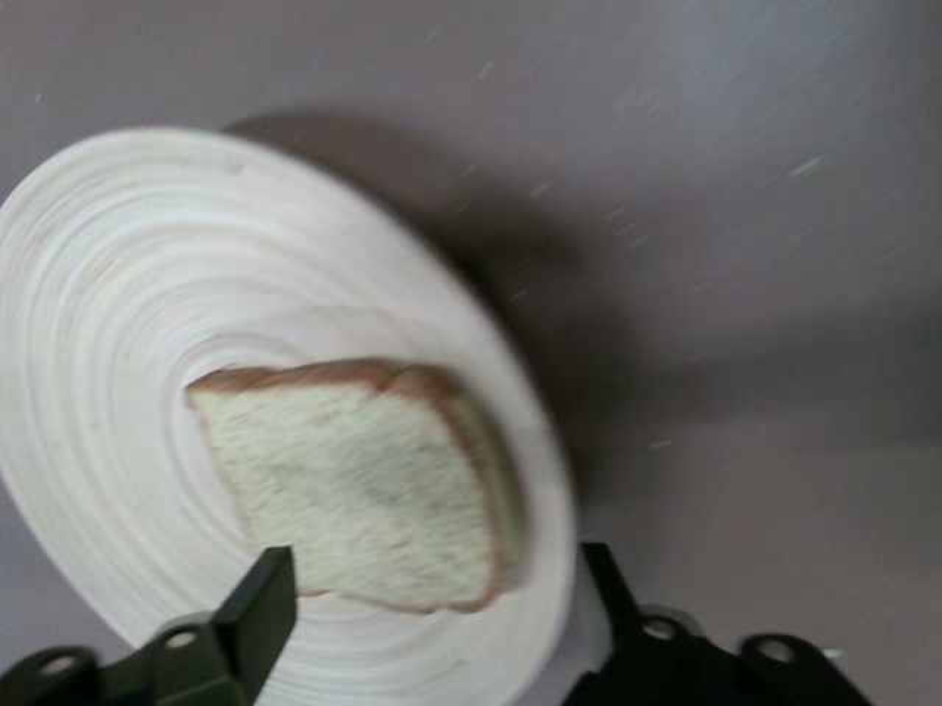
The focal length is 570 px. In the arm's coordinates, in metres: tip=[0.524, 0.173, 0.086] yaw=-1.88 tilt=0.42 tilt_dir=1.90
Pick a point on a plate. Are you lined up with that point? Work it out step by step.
Plate: at (118, 294)
Spot straight below the gripper: (484, 481)
Gap right in the image ~ -0.181 m
Gap up in the image ~ 0.049 m
Image right, in the arm's axes = (cos(yaw), sin(yaw)) = (cos(-1.88), sin(-1.88)) = (-0.304, -0.953)
Image up, in the arm's axes = (-sin(yaw), cos(yaw)) = (0.953, -0.304)
Move = gap right * image right + gap up * image up = -0.181 * (-0.304, -0.953) + 0.049 * (0.953, -0.304) = (0.102, 0.158) m
New position = tip + move = (0.524, 0.173) + (0.102, 0.158) = (0.626, 0.331) m
Length of the move = sqrt(0.102**2 + 0.158**2) = 0.188 m
Lined up (within 0.02 m)? 0.188 >= 0.02, so no
